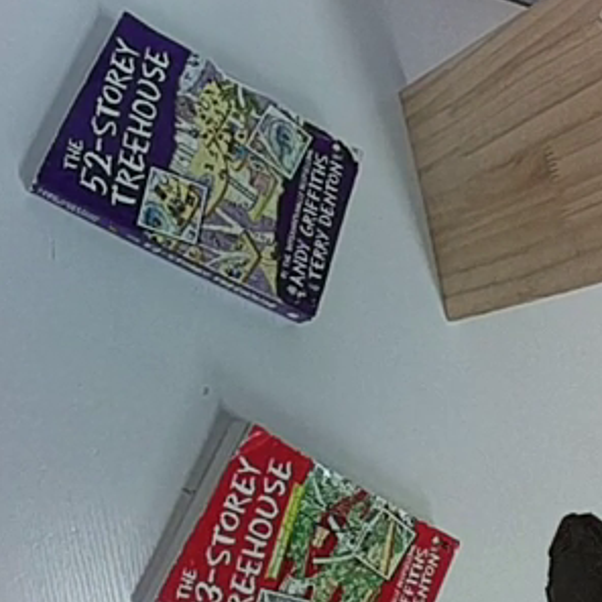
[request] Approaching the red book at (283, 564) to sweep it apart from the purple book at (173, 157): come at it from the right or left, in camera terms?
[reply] left
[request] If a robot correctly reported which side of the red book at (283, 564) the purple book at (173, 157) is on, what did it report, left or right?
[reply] left
